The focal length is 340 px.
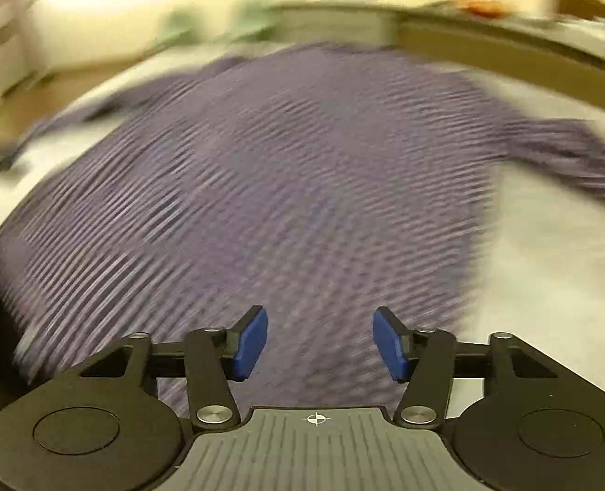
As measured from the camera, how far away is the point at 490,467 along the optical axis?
1.67 inches

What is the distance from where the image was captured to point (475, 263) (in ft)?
0.787

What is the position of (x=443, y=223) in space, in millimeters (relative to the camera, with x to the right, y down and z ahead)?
(114, -18, 264)

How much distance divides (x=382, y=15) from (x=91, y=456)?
1631mm

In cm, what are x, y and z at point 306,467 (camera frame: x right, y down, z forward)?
(0.0, 3.6, 4.8)

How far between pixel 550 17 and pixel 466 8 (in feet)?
1.461

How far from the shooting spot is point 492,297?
222mm

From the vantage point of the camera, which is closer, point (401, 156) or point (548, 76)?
point (401, 156)

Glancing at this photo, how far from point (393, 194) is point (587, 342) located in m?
0.207

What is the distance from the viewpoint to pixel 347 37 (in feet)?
4.586

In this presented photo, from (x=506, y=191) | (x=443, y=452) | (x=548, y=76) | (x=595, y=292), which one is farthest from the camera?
(x=548, y=76)

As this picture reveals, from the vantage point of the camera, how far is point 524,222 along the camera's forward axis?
0.266 m

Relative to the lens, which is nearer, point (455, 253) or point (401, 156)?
point (455, 253)

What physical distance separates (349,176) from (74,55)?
162.84 inches

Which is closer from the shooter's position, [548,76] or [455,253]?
[455,253]

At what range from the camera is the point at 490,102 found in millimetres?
419

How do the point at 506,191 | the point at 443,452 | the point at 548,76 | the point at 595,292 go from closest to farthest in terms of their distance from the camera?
the point at 443,452
the point at 595,292
the point at 506,191
the point at 548,76

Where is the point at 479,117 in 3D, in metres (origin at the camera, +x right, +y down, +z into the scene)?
(0.226, -0.167, 0.384)

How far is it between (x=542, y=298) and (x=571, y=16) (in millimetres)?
1498

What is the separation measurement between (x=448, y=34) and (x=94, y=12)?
310.3 centimetres

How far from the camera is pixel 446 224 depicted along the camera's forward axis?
26.3 cm

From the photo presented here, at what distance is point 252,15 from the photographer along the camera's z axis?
172.7cm

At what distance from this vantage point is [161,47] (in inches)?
83.43
